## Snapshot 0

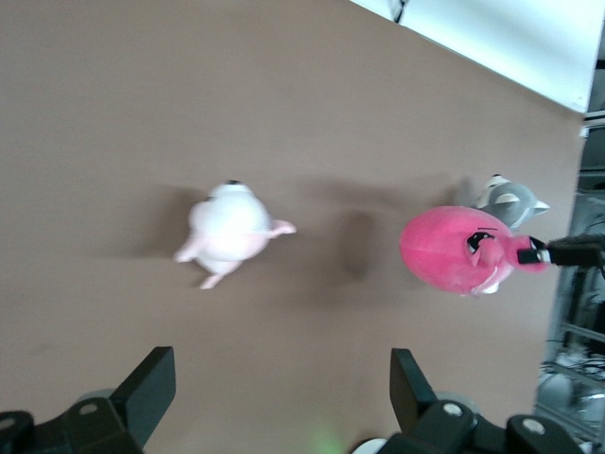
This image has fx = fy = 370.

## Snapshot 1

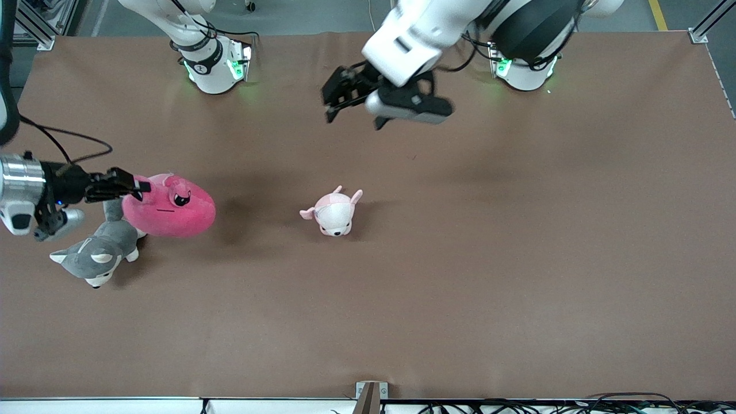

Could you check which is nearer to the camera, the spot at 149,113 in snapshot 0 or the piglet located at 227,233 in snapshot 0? Going with the piglet located at 227,233 in snapshot 0.
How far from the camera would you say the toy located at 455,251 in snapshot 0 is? The depth is 57.9 cm.
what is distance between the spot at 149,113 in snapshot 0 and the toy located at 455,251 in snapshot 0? It's about 52.5 cm.
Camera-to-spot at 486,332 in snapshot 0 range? Its depth is about 100.5 cm.
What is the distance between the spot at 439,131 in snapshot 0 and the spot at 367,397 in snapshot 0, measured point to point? roughly 63.3 cm
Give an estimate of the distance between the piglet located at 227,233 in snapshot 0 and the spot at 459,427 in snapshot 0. They're about 41.2 cm apart.
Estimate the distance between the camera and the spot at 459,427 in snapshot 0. The spot at 459,427 in snapshot 0 sits about 9.7 cm away.
